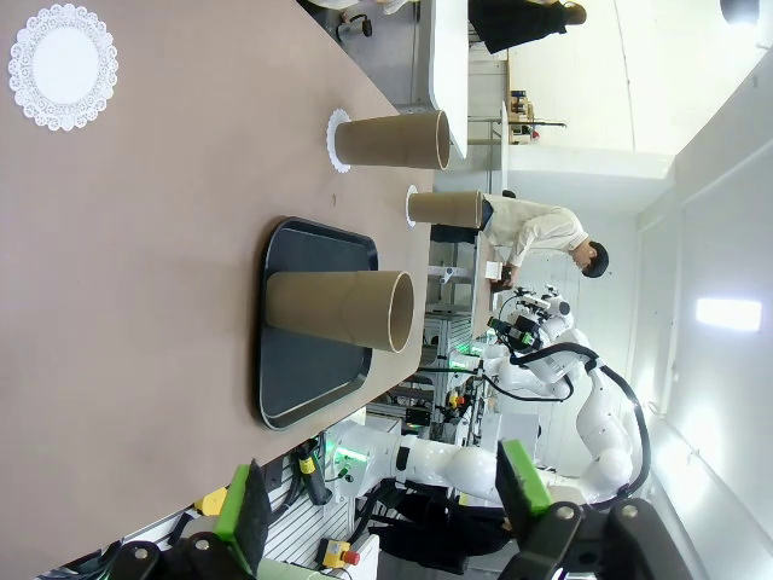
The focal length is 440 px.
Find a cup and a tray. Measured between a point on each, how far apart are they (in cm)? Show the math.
Cup: pixel (364, 308), depth ≈ 42.8 cm
Tray: pixel (304, 373), depth ≈ 59.1 cm
Offset in the image plane ≈ 13.1 cm
Depth offset = 59.1 - 42.8 = 16.3 cm
Total distance = √(offset in the image plane² + depth offset²) = √(13.1² + 16.3²) = 20.9 cm
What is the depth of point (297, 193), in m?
0.539
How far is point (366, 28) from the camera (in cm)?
148.9
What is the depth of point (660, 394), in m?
3.442
